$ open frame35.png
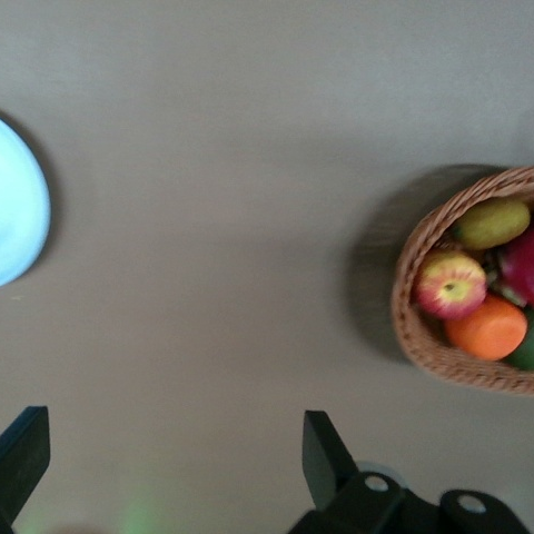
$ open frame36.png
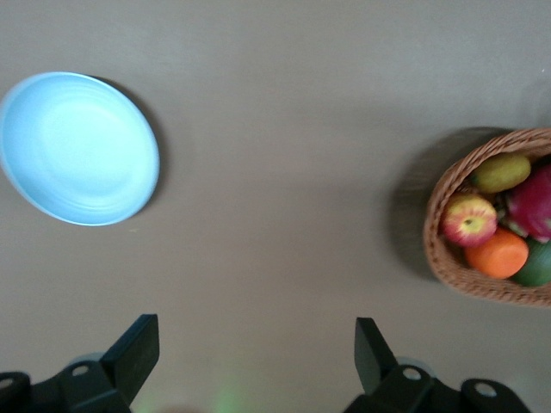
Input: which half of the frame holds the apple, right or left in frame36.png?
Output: right
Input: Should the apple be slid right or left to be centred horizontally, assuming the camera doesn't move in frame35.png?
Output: left
